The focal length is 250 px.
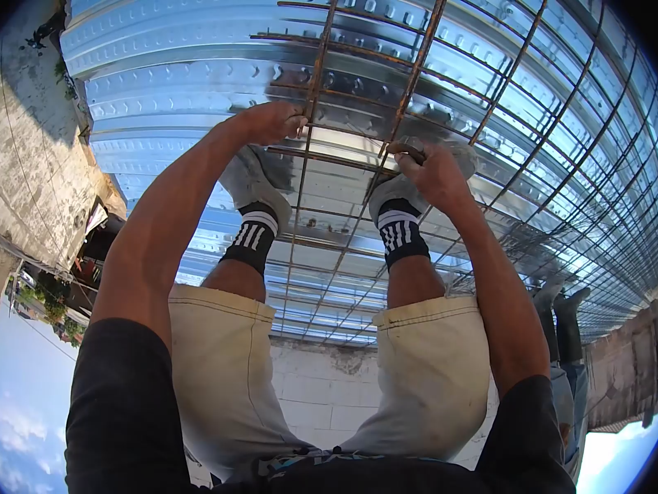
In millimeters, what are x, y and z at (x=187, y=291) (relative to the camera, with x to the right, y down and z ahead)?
(-173, 53, 271)

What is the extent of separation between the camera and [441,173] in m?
0.288

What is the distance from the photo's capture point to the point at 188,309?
255mm

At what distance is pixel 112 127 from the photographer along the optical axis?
0.400 metres

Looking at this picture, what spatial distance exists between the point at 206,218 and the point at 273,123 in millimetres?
481

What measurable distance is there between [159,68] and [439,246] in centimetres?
88.2

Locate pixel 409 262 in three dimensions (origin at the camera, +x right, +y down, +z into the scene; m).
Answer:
(0.136, 0.025, 0.412)

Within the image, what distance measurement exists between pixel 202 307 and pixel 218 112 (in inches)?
15.83

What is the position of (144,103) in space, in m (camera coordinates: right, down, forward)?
(-0.408, -0.334, 0.386)

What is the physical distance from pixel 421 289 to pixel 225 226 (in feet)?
1.871

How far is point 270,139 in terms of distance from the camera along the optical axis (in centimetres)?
34.7

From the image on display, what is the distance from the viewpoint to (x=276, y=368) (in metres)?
1.666

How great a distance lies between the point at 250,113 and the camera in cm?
30.9

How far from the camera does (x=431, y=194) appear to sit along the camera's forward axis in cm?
30.0

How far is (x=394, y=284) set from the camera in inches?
15.64

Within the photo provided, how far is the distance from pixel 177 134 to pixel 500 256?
0.622m

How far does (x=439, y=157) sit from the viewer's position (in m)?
0.292
